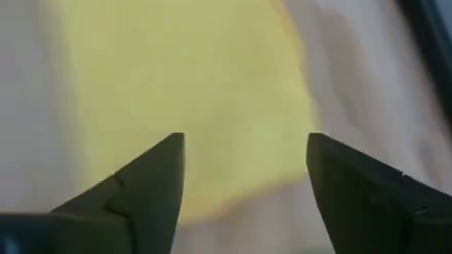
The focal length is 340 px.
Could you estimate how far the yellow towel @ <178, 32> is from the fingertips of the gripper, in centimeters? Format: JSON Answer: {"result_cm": 11.5}
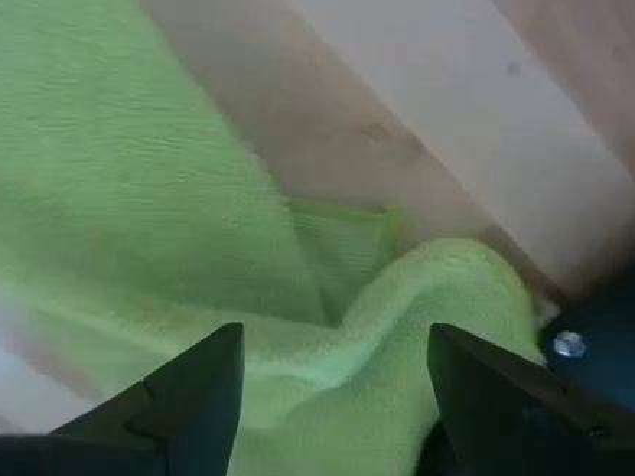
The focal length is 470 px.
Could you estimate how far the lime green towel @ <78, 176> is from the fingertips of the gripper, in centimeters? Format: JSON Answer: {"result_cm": 11.3}
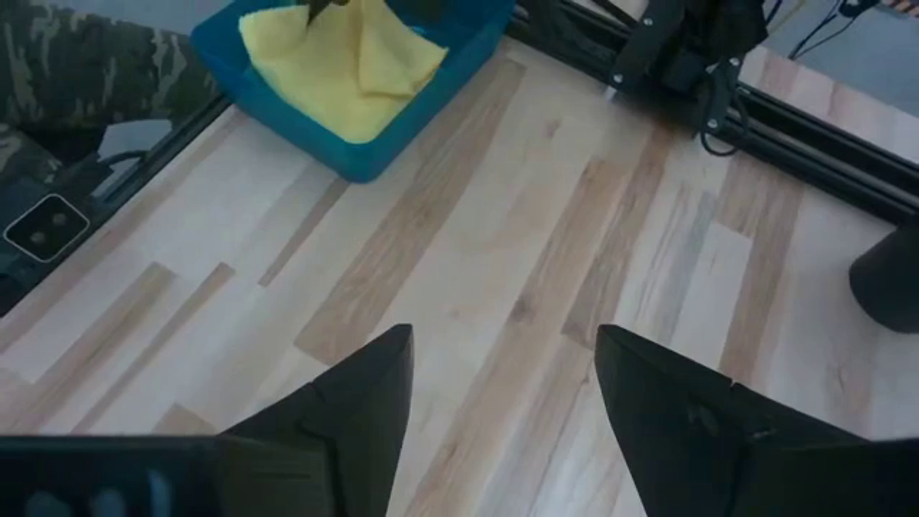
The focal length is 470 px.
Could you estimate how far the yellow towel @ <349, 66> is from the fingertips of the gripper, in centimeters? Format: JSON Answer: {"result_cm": 38.6}
